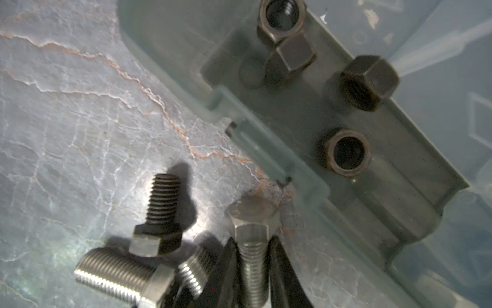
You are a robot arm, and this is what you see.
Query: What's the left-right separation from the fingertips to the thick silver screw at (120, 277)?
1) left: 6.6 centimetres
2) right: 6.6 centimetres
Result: 1
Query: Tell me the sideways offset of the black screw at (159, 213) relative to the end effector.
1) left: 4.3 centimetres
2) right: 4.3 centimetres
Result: 1
